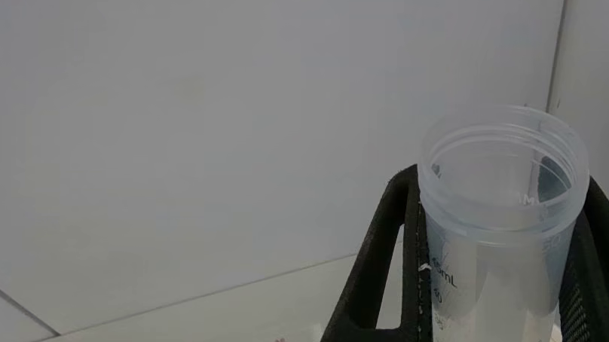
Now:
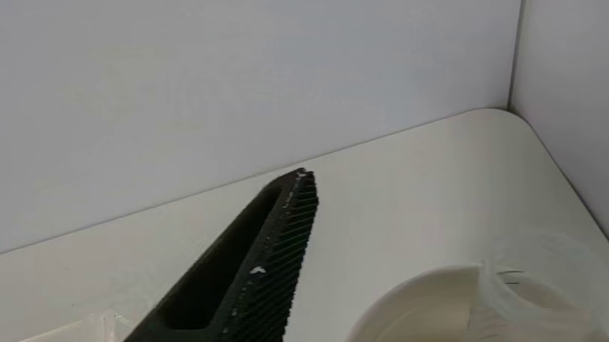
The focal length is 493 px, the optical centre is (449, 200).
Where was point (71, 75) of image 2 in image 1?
[290, 193]
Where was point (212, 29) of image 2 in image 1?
[366, 169]
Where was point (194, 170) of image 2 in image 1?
[333, 245]
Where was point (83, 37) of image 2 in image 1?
[303, 175]
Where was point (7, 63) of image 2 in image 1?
[264, 188]
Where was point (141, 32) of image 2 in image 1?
[331, 172]
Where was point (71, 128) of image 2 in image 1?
[279, 220]
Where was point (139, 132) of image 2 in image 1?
[311, 222]
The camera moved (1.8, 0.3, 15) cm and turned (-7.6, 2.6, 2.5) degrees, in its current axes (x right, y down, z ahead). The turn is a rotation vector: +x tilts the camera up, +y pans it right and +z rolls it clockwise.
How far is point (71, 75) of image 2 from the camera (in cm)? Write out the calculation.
Same point in image 1: (290, 193)
Lens distortion: small
With the camera's turn undone = (290, 193) rotated by (7.6, -2.6, -2.5) degrees = (262, 134)
Parallax in x = 262 - 71 = 191 px
Pixels from centre = 262 - 449 = -187 px
Depth = (focal length * move right - pixels from centre * move ahead) / parallax = (493 * 1.8 - (-187) * 15) / 191 = (887.4 - (-2805)) / 191 = 3692.4 / 191 = 19.3 cm
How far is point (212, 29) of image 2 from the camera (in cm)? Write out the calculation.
Same point in image 1: (366, 169)
Lens distortion: small
With the camera's turn undone = (366, 169) rotated by (7.6, -2.6, -2.5) degrees = (338, 106)
Parallax in x = 338 - 212 = 126 px
Pixels from centre = 338 - 449 = -111 px
Depth = (focal length * move right - pixels from centre * move ahead) / parallax = (493 * 1.8 - (-111) * 15) / 126 = (887.4 - (-1665)) / 126 = 2552.4 / 126 = 20.3 cm
